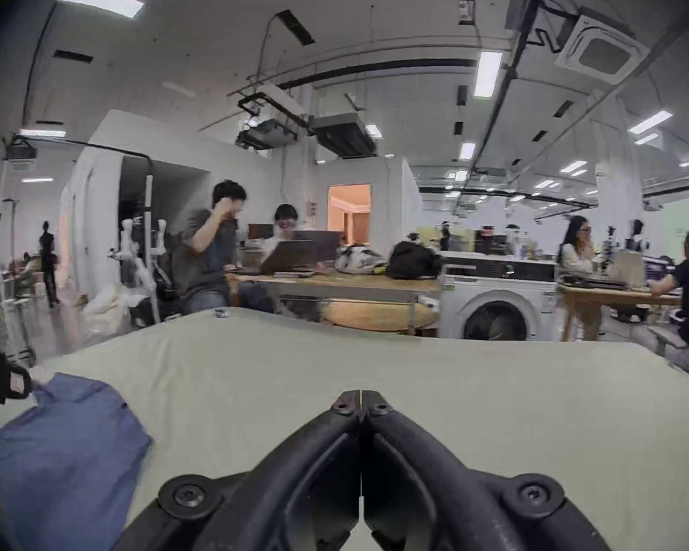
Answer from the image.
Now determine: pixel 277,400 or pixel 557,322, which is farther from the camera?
pixel 557,322
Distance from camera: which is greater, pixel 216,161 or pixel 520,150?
pixel 520,150
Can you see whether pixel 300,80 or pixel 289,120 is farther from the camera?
pixel 289,120
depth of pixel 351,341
0.81 m
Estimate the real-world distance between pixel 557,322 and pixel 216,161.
5.64 m
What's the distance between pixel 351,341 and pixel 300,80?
4.34 m
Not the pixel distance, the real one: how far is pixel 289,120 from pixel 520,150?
7.16 m
